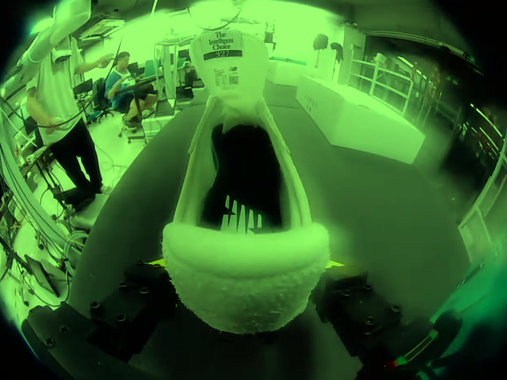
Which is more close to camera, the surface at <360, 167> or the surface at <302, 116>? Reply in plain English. The surface at <360, 167> is closest.
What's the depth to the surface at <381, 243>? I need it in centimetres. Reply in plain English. 15.9 cm or so.
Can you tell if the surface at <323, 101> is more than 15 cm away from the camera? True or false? true
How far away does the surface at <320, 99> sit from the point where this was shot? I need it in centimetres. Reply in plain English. It's 35.3 cm away.
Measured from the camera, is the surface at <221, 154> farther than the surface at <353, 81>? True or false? false
